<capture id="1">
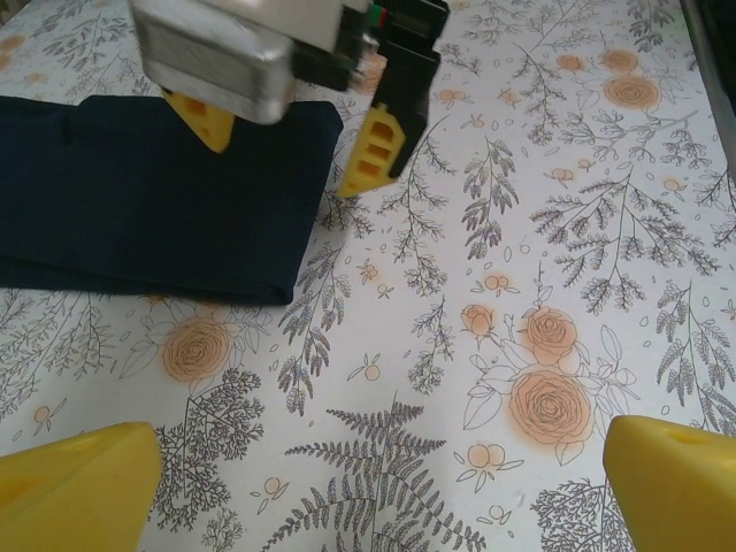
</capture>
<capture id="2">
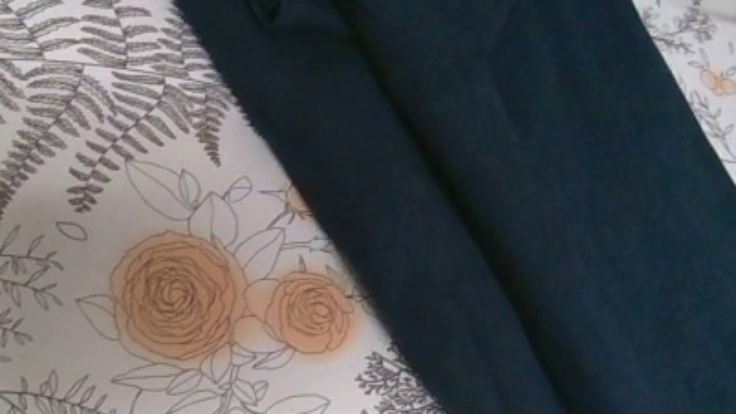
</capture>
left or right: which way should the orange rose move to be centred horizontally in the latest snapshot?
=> right
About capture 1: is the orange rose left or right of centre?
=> right
